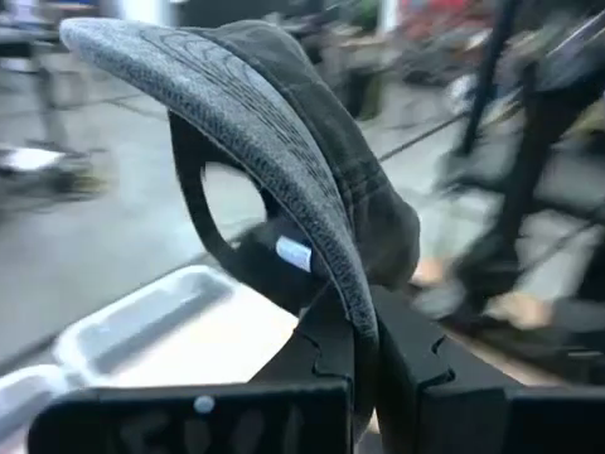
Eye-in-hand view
Prompt: Verify: the spot at pixel (557, 355) has smaller depth from the camera than the spot at pixel (552, 411). Return JSON.
Response: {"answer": false}

Prompt: Depth reading at the spot at pixel (400, 389) in cm? Return JSON.
Response: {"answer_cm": 7.2}

Prompt: Say the depth of the spot at pixel (526, 399). [cm] Return JSON.
Response: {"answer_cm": 3.6}

Prompt: What's the depth to the spot at pixel (589, 337) in cm? Return JSON.
Response: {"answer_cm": 66.6}

Prompt: Distance of the spot at pixel (516, 407) from the lens in cm? Return JSON.
Response: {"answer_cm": 3.8}

